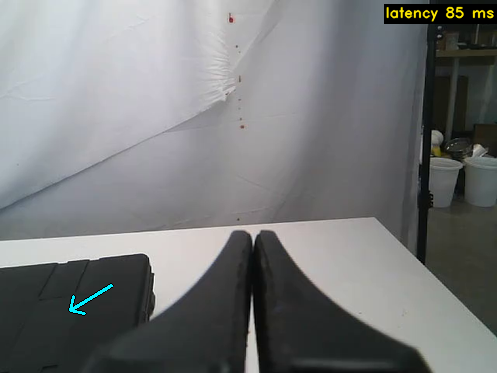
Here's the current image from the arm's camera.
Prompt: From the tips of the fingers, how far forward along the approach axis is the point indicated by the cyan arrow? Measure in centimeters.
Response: Looks like 22.6 centimetres.

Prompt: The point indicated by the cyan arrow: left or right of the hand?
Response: Left, I think.

